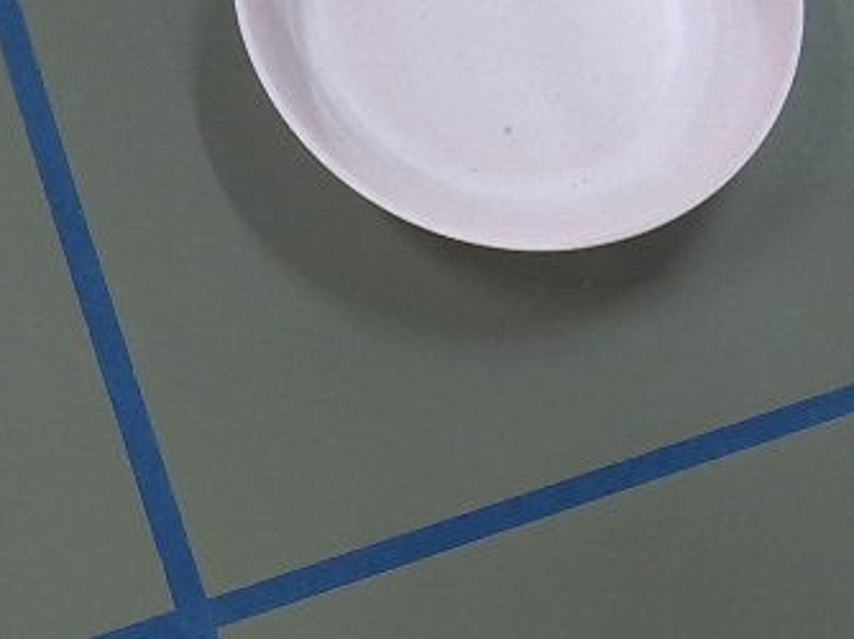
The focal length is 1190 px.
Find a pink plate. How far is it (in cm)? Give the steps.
Position in the image: (533, 44)
Edge pixels: (249, 46), (799, 46)
Span in the image = 799 - 249 = 550 px
Real span: about 19.2 cm
Depth = focal length * real span / span in the image = 1190 * 19.2 / 550 = 41.5 cm
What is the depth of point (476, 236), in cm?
39.7
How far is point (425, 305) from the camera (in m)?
0.414
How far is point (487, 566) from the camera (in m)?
0.402
